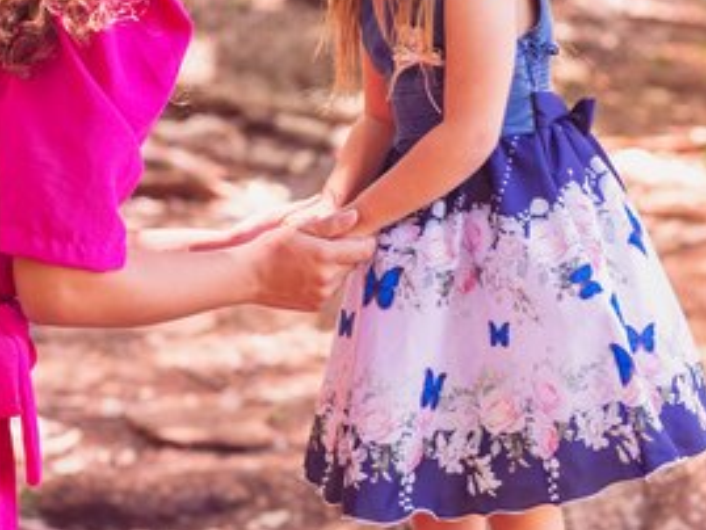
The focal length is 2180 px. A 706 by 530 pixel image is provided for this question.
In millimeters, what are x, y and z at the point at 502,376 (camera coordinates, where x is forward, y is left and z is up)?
(2957, -202, -151)

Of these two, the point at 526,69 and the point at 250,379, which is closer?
the point at 526,69

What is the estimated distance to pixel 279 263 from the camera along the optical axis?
8.81 feet

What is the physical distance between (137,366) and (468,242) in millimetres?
3741

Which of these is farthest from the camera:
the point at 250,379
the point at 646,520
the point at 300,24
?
the point at 300,24

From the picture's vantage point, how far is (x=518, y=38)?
3022 mm

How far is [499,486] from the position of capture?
295 cm

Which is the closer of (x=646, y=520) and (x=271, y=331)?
(x=646, y=520)

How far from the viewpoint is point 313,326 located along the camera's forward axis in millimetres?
6963

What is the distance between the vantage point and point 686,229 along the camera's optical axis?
7656 millimetres

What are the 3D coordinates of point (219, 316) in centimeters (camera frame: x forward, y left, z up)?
(707, 43, -17)

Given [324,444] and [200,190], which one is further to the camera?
[200,190]

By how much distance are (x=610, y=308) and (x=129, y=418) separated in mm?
3337

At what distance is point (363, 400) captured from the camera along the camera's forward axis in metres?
2.97

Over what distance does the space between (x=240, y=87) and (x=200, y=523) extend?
3.46 meters

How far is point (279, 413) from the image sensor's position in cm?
617

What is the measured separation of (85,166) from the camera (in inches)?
90.7

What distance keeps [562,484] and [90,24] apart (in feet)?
3.26

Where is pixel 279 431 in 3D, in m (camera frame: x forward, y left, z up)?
(6.00, 0.20, -0.46)

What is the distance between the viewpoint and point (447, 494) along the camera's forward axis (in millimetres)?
2965

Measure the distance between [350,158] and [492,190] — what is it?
10.7 inches

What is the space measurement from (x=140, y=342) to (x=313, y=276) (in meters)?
4.15

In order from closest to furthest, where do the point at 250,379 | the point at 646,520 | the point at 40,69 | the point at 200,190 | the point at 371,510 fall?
1. the point at 40,69
2. the point at 371,510
3. the point at 646,520
4. the point at 250,379
5. the point at 200,190
